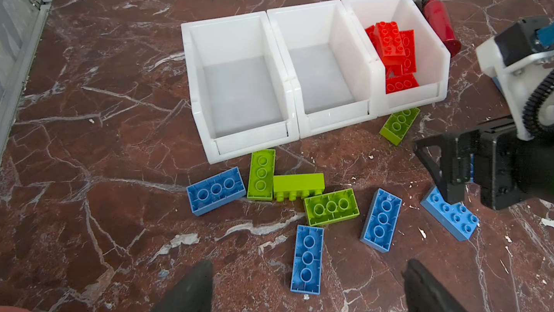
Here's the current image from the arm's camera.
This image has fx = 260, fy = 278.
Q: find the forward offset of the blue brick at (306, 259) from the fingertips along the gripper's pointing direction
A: 14.4 cm
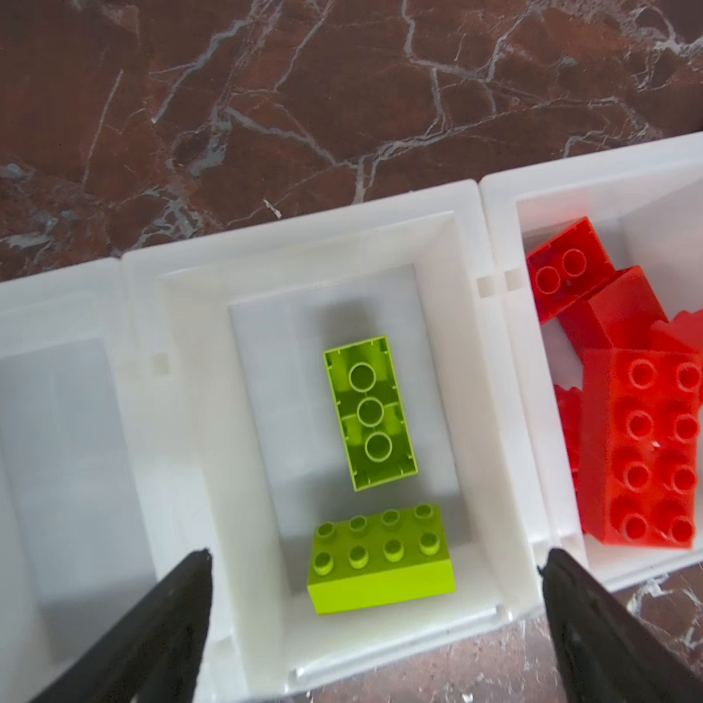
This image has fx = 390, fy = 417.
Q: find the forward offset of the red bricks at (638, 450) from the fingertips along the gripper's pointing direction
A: 4.4 cm
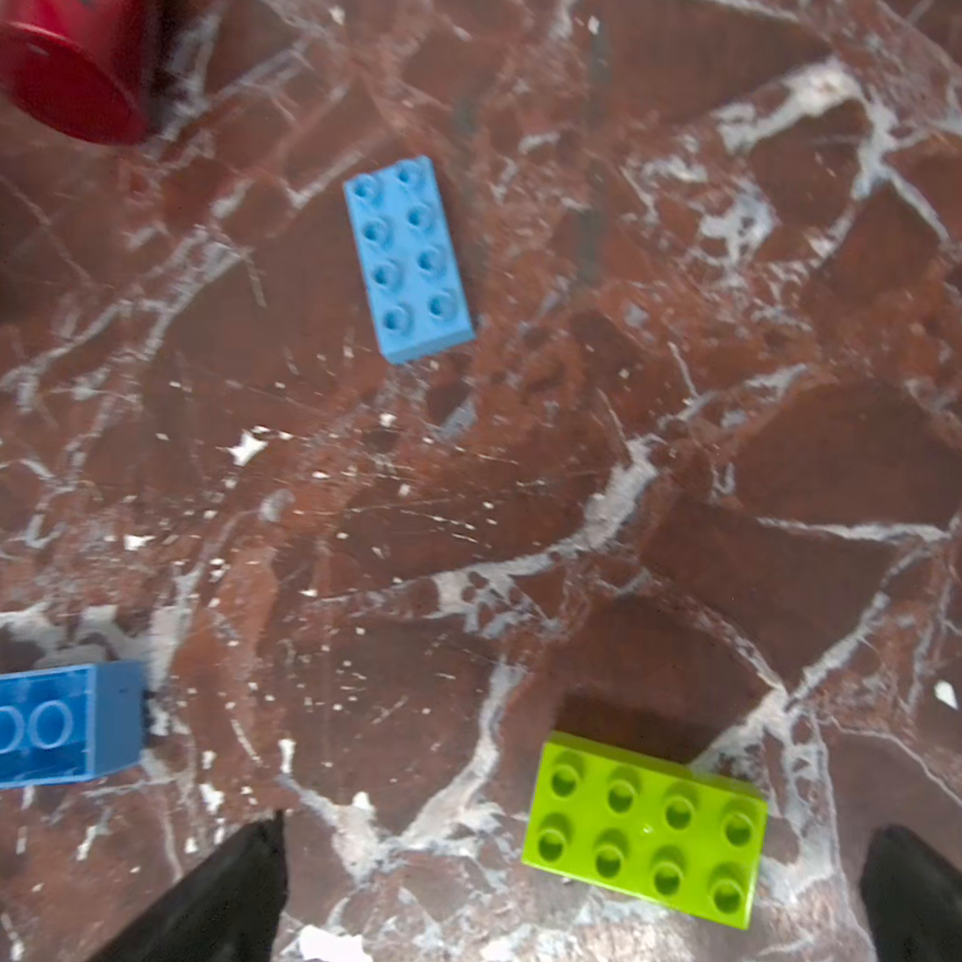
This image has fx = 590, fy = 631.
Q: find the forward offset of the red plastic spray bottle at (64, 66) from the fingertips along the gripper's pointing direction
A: 18.0 cm
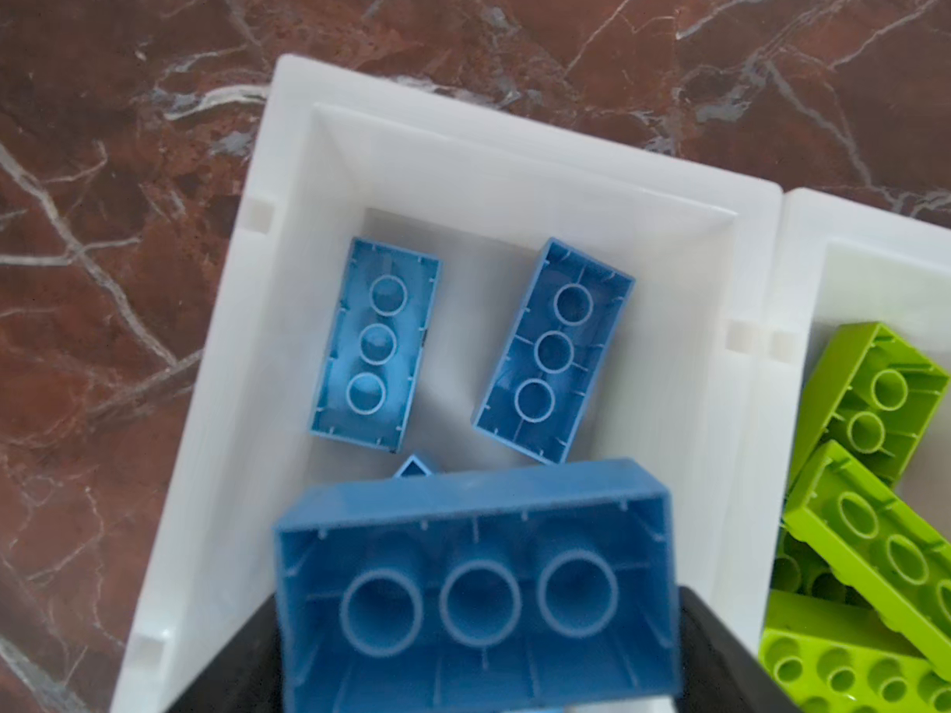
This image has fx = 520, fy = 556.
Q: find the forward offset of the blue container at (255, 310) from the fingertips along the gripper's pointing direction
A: 4.3 cm
